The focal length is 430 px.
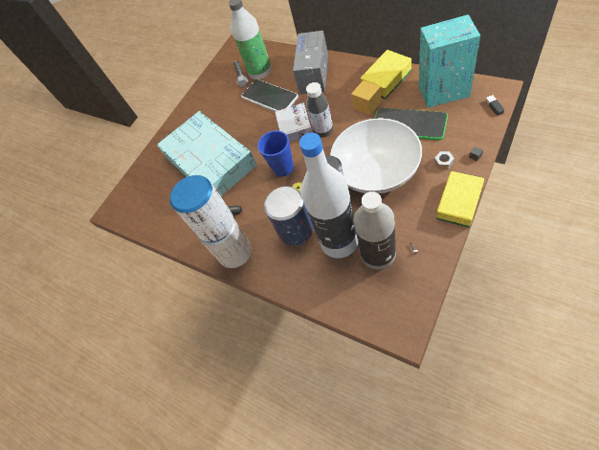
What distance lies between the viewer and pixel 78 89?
2121 mm

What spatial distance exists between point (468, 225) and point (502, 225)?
0.859 meters

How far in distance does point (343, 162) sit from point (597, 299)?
40.63 inches

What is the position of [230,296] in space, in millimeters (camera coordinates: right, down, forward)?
(-265, 273, 1633)

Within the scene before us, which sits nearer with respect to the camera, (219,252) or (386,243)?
(386,243)

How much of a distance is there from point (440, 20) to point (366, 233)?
91.2 centimetres

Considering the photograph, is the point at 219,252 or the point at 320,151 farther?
the point at 219,252

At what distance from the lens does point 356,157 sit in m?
0.923

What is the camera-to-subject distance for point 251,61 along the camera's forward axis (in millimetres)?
1077

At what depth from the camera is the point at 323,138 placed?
978mm

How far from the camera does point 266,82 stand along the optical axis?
1.099 meters

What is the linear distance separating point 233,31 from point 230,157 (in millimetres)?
319

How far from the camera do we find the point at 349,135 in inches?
35.98

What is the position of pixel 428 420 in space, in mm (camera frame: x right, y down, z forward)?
(390, 592, 1286)

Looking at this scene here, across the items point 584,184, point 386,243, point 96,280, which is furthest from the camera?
point 96,280

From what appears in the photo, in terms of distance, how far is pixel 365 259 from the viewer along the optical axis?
2.570 ft

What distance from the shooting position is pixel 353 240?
793mm
